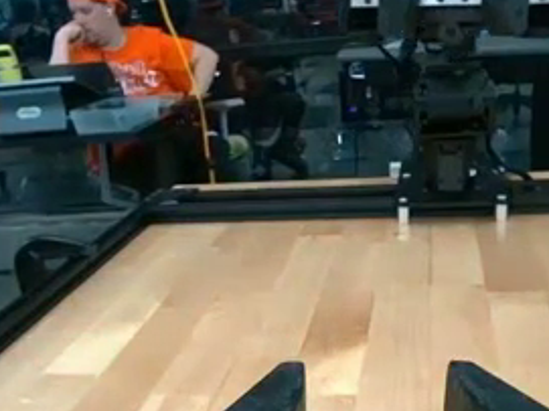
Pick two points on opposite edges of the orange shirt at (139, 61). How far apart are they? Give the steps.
Real size ≈ 47.6 cm
Edges: (71, 61), (189, 61)
Size in the image = 189 − 71 = 118 px
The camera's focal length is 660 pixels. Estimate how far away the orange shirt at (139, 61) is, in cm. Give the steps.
Distance = focal length × real size ÷ size in the image = 660 × 47.6 ÷ 118 = 266.2 cm
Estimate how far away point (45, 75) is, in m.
2.21
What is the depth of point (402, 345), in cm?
48.5
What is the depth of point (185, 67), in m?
2.79
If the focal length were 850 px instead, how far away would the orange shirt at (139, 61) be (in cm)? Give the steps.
Distance = focal length × real size ÷ size in the image = 850 × 47.6 ÷ 118 = 342.9 cm
